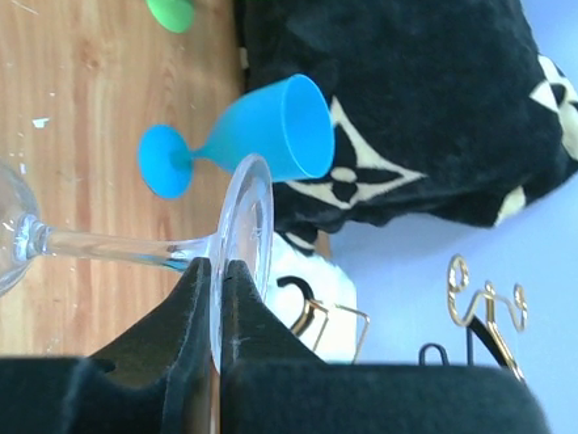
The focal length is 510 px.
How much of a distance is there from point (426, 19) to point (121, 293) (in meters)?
0.394

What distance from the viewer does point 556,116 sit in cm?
59.7

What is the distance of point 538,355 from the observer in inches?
26.26

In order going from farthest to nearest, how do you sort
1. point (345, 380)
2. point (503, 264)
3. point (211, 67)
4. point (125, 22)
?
point (503, 264) > point (211, 67) > point (125, 22) > point (345, 380)

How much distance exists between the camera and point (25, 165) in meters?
0.373

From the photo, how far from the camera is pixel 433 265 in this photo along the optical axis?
74.3 centimetres

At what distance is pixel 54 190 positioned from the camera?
1.287ft

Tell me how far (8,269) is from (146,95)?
355 mm

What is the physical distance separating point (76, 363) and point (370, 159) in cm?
51.9

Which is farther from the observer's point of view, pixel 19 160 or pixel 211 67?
pixel 211 67

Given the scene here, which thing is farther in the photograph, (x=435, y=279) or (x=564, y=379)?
(x=435, y=279)

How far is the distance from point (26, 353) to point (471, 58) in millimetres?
486

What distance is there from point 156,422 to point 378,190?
540mm

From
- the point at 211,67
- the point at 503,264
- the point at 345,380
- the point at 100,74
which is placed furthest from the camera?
the point at 503,264

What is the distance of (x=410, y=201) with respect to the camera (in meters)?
0.616

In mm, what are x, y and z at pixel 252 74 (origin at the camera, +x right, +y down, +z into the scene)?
(-43, -167, 591)

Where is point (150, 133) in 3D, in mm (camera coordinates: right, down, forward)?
(-136, -82, 487)

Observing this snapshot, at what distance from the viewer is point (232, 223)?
0.480ft

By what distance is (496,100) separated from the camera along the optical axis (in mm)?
544

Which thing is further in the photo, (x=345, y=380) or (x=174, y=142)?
(x=174, y=142)

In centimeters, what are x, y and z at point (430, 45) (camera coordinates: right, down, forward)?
(14.0, -17.1, 51.5)

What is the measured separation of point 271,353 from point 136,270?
40.1 cm

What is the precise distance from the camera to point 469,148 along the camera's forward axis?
21.84 inches
